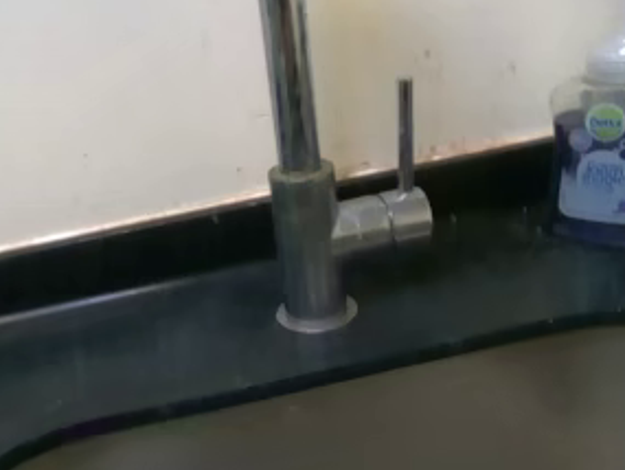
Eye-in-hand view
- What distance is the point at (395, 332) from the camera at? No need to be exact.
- around 42 cm
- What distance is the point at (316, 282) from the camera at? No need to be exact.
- around 42 cm
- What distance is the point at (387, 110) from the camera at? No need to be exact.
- around 52 cm
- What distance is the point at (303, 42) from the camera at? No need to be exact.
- around 38 cm
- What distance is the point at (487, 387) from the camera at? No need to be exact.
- around 42 cm
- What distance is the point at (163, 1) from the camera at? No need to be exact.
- around 45 cm
